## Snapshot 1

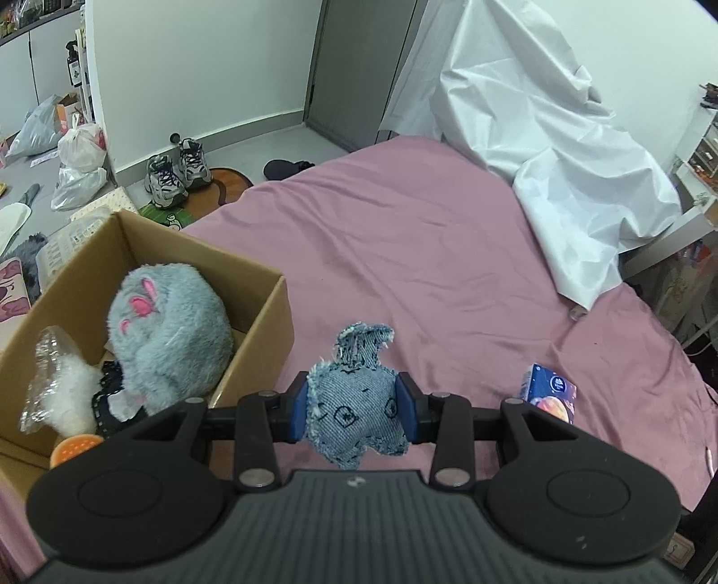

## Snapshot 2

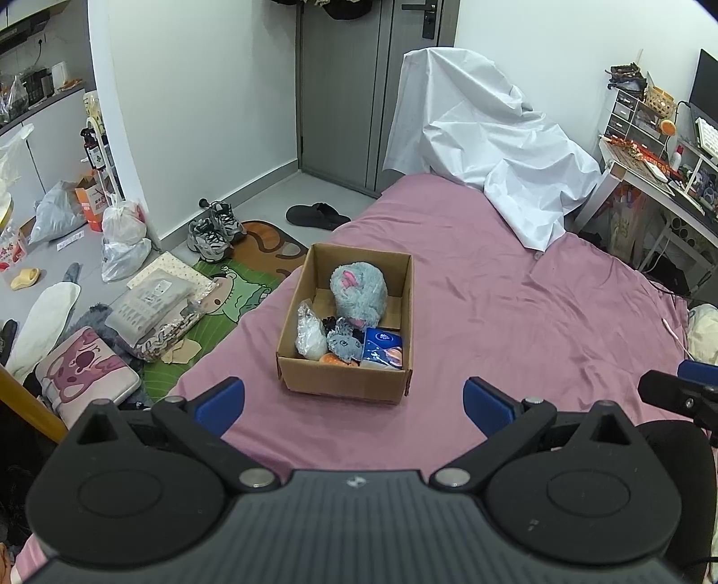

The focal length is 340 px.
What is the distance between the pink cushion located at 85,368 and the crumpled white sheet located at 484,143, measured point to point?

135.4 cm

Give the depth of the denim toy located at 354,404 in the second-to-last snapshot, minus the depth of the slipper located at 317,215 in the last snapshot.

-122.7 cm

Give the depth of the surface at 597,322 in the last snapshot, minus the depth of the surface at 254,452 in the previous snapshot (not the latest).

43.9 cm

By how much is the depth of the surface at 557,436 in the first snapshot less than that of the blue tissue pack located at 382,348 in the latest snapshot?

33.7 cm

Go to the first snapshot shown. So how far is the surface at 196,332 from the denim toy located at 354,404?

10.7 cm

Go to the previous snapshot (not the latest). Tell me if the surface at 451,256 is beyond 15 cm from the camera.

yes

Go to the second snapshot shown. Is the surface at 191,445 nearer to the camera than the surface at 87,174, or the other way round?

the surface at 191,445

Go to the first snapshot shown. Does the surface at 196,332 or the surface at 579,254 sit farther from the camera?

the surface at 579,254

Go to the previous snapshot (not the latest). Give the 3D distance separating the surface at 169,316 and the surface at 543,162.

58.4 cm

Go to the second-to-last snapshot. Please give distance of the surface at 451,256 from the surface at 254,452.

32.4 cm

